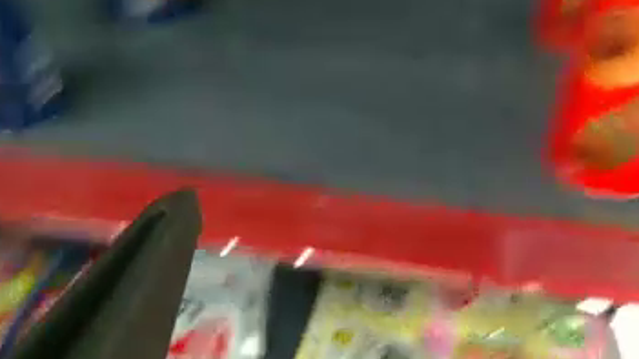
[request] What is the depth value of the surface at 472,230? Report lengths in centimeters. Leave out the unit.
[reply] 29.8
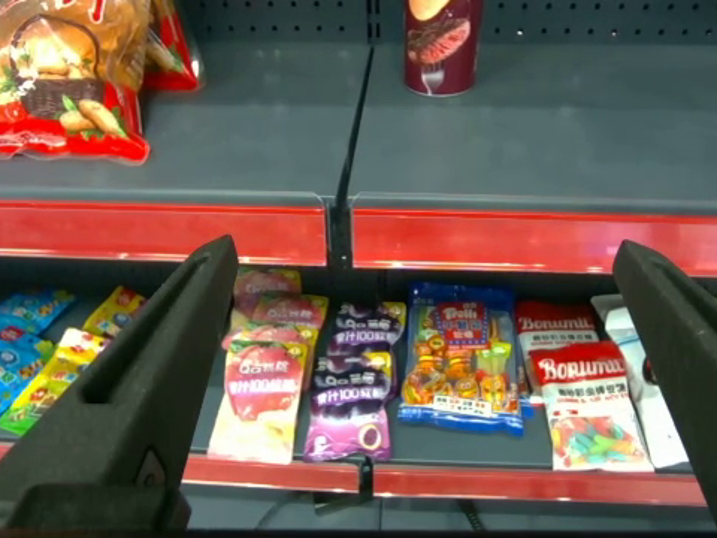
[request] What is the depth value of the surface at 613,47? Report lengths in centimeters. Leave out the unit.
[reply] 50.1
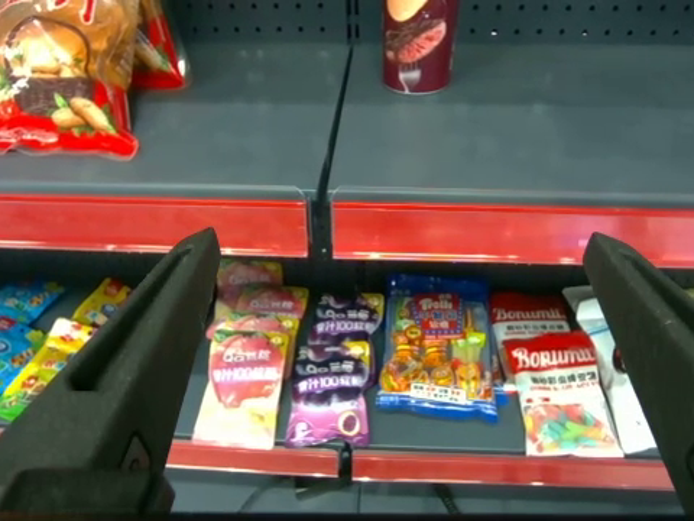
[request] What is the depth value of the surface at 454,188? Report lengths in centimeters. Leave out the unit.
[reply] 32.2
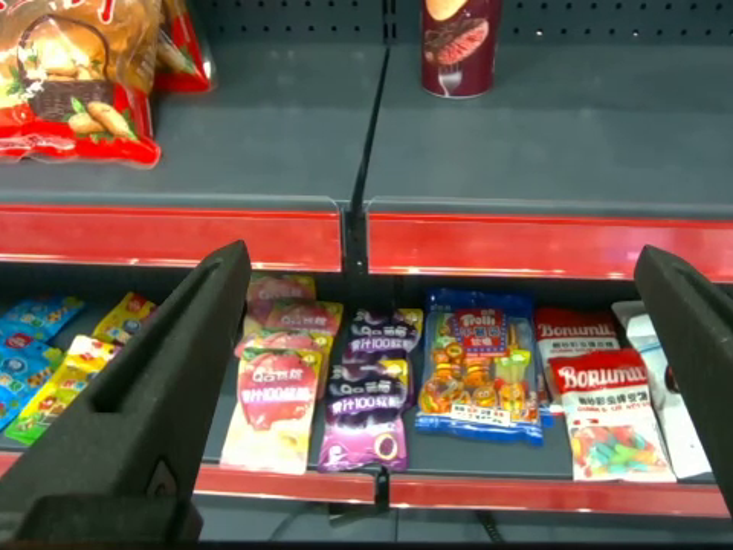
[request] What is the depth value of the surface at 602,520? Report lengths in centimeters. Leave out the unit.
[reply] 89.4
